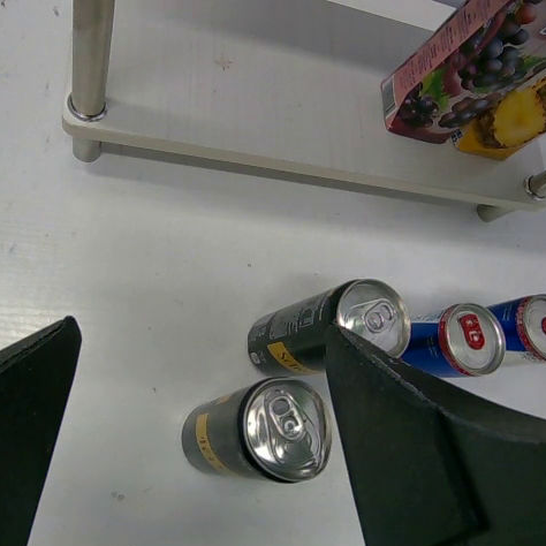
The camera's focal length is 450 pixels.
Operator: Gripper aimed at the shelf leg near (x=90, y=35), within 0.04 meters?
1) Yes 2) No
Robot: 2)
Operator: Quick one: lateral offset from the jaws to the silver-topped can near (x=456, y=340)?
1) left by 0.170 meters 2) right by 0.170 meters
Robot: 2)
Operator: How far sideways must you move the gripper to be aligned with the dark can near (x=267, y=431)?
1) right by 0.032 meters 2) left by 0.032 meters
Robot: 1)
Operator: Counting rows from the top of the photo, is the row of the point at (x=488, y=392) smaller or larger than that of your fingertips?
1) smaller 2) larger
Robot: 2)
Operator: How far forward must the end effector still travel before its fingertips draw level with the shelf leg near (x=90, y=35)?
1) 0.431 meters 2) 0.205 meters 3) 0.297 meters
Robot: 2)
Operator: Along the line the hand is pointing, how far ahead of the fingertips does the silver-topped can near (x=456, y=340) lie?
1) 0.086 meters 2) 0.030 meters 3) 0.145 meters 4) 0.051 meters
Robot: 1)
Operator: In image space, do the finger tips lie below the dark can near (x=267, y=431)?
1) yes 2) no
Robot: 2)
